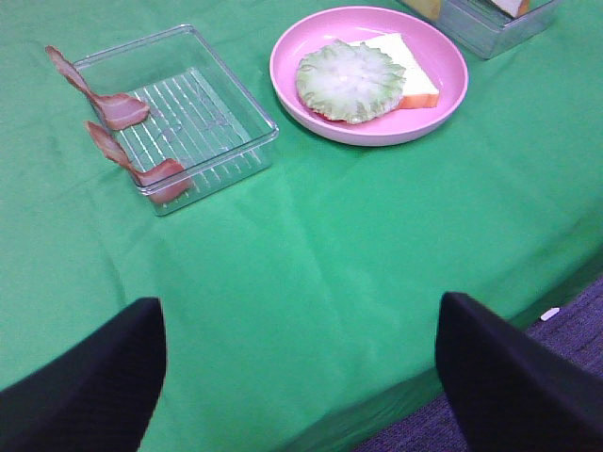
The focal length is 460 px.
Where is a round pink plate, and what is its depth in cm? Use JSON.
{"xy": [349, 24], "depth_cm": 55.9}
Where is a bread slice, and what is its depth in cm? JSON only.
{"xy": [421, 94], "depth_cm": 48.5}
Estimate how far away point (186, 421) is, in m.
0.320
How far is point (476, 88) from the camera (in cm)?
52.3
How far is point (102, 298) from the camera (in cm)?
37.1
